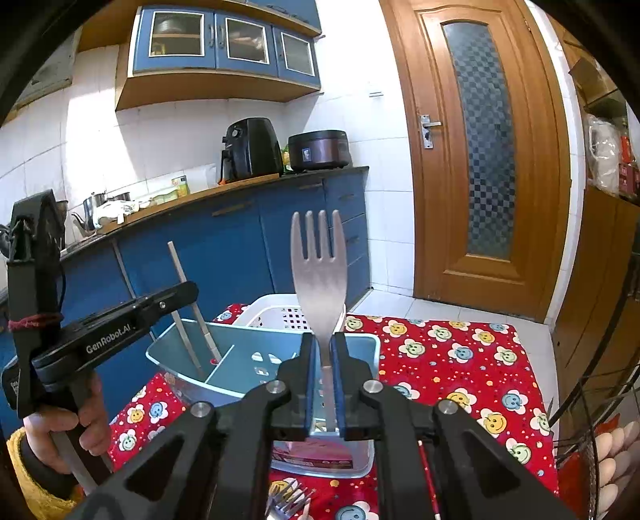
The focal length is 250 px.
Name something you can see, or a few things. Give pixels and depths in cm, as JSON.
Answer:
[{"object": "blue caddy", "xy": [224, 360], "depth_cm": 19.5}, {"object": "fork", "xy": [319, 272], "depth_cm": 11.7}]

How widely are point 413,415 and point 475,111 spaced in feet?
4.318

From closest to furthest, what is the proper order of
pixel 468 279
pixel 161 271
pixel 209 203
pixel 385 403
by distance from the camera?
pixel 385 403 → pixel 161 271 → pixel 209 203 → pixel 468 279

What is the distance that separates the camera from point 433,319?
1.248 m

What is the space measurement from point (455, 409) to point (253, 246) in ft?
2.612

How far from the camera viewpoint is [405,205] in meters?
1.267

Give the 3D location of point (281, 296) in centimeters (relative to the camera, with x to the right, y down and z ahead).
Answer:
(-5.8, 2.7, 35.5)

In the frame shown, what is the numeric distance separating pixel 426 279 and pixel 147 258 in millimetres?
1348

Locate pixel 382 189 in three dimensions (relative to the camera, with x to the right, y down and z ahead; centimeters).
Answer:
(35.1, -50.4, 130.4)

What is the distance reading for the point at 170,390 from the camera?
301mm

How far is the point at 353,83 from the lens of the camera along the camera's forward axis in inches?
42.12

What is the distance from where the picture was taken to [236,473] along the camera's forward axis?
4.3 centimetres

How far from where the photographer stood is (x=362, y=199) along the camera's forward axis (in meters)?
1.353

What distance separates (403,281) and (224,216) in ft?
3.795

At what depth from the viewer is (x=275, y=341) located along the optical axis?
192 mm

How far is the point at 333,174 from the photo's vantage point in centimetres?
105.2

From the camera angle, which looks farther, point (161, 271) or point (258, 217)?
point (258, 217)

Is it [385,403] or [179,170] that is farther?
[179,170]
